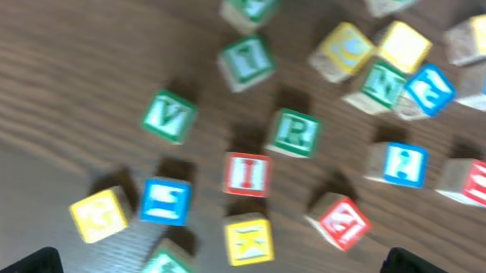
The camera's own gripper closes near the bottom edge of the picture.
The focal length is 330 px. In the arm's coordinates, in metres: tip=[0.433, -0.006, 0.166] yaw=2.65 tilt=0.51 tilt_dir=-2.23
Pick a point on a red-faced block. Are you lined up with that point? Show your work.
Red-faced block: pixel (248, 173)
Spot straight below the gripper: (197, 202)
Offset right in the picture ≈ 0.035 m
Offset up in the picture ≈ 0.023 m
Picture right, in the arm's axes = (cos(yaw), sin(yaw)) = (cos(2.65), sin(2.65)) = (-0.882, 0.472)
Picture up, in the arm's axes = (-sin(yaw), cos(yaw)) = (-0.472, -0.882)
Move = offset right × picture right + offset up × picture up = 0.035 × (-0.882, 0.472) + 0.023 × (-0.472, -0.882) = (-0.042, -0.004) m
Target = tip + move = (0.433, -0.006) + (-0.042, -0.004) = (0.391, -0.010) m
Distance to move = √((-0.042)² + (-0.004)²) = 0.042 m
Lined up (within 0.02 m)? 0.042 ≥ 0.02, so no
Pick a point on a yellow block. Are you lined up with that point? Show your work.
Yellow block: pixel (405, 46)
Spot straight below the gripper: (197, 202)
Offset right in the picture ≈ 0.155 m
Offset up in the picture ≈ 0.120 m
Picture right, in the arm's axes = (cos(yaw), sin(yaw)) = (cos(2.65), sin(2.65)) = (-0.882, 0.472)
Picture up, in the arm's axes = (-sin(yaw), cos(yaw)) = (-0.472, -0.882)
Move = offset right × picture right + offset up × picture up = 0.155 × (-0.882, 0.472) + 0.120 × (-0.472, -0.882) = (-0.193, -0.033) m
Target = tip + move = (0.433, -0.006) + (-0.193, -0.033) = (0.240, -0.039) m
Distance to move = √((-0.193)² + (-0.033)²) = 0.196 m
Lined up (within 0.02 m)? 0.196 ≥ 0.02, so no
